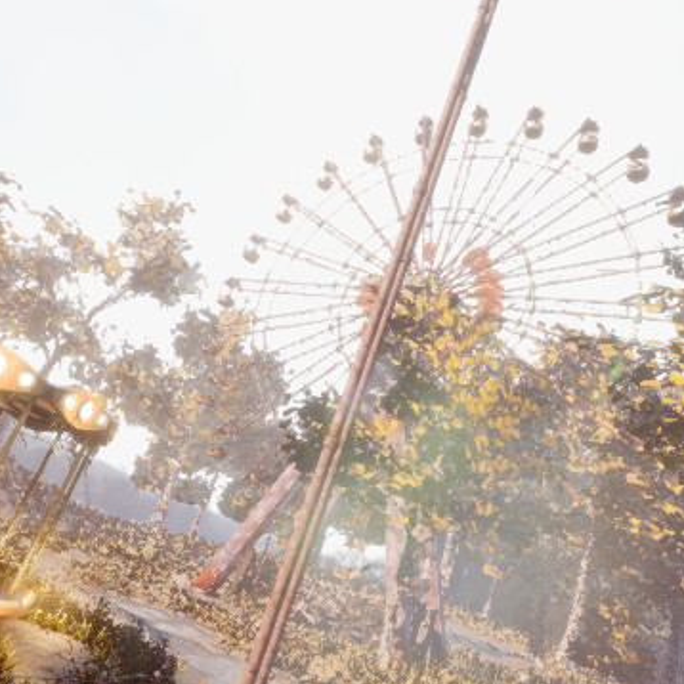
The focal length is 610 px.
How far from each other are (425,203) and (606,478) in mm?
57375

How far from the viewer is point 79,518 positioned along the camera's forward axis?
58.7 meters

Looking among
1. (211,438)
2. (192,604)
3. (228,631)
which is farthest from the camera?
(211,438)

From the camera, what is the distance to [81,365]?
70.5m

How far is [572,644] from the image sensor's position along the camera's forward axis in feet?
165

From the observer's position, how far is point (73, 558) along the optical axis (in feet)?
115

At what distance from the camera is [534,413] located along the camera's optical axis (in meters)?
29.7

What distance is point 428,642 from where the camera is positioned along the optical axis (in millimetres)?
41520

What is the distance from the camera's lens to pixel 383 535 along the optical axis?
6010 cm

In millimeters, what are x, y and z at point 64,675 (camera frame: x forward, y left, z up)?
(10869, 4860, -5834)

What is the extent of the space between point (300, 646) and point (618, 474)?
153 feet

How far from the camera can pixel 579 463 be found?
66260 millimetres

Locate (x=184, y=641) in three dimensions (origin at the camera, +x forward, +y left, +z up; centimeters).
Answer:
(2494, 634, -1205)

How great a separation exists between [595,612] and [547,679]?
13.0 m

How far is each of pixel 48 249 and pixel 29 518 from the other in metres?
28.8

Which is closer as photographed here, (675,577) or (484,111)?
(675,577)

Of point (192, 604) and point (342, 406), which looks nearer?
point (342, 406)

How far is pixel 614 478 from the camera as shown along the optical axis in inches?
2451

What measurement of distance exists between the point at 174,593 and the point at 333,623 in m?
13.8

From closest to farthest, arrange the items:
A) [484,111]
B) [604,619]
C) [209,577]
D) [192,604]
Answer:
[192,604] → [209,577] → [604,619] → [484,111]

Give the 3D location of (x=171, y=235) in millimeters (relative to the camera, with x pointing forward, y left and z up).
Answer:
(74063, 20600, 12853)

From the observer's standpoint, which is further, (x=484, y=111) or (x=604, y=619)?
(x=484, y=111)

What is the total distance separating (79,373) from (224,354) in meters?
17.5
